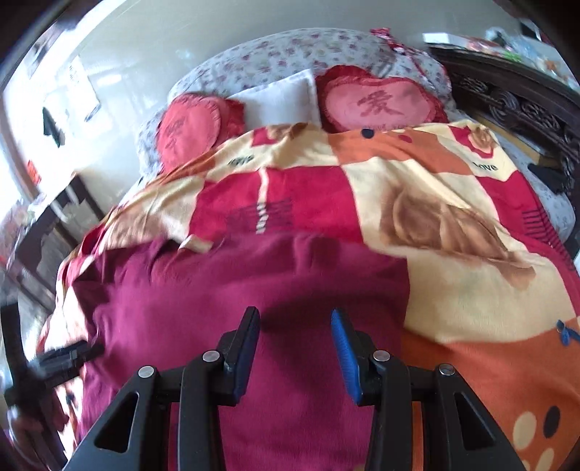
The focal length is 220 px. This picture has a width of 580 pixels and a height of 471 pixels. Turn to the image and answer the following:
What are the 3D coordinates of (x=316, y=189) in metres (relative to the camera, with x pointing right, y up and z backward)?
(0.034, 0.095, -0.301)

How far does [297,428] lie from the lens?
0.356ft

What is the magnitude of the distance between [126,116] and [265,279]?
3.993 meters

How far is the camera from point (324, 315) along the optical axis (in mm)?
138

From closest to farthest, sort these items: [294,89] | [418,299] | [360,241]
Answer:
1. [418,299]
2. [360,241]
3. [294,89]

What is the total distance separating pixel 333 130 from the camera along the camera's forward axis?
0.621m

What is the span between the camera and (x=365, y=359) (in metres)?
0.074

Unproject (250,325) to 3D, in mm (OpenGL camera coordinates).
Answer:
(-19, -32, -101)

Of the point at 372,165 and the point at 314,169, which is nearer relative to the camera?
the point at 372,165

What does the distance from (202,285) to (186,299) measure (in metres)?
0.019

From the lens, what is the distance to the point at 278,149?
36.4cm

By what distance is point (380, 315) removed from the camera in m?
0.138

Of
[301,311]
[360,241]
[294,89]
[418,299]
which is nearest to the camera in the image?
[301,311]

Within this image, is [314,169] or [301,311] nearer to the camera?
[301,311]

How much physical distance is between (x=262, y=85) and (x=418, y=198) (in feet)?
2.154

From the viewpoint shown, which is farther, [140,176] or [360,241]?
[140,176]

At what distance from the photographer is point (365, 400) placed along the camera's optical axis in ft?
0.203

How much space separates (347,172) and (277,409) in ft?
1.012

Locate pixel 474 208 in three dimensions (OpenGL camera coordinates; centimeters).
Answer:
(26.2, 7.1, -23.6)

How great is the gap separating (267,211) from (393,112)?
507mm

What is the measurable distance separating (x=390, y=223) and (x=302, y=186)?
0.136 m

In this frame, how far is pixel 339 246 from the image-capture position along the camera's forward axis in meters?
0.184

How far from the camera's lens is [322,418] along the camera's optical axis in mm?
109
